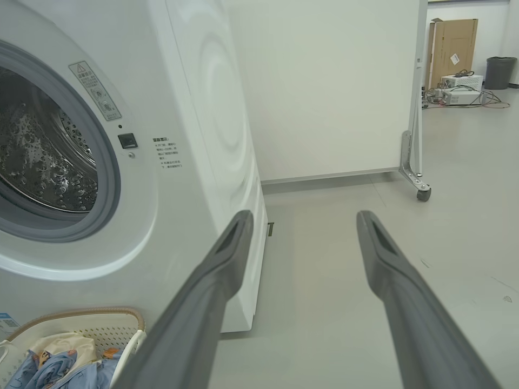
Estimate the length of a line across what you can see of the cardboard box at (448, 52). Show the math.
True size: about 40.4 cm
Opposite edges: (432, 52), (473, 54)
Apparent size = sqrt((473 - 432)^2 + (54 - 52)^2) = 41 px
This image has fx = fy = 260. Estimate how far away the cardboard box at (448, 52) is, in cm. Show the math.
Distance = focal length * true size / apparent size = 260 * 40.4 / 41 = 256.2 cm
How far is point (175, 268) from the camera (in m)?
0.475
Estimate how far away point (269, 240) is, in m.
0.894
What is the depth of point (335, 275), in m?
0.731
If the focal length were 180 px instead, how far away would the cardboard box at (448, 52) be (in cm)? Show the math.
Distance = focal length * true size / apparent size = 180 * 40.4 / 41 = 177.4 cm
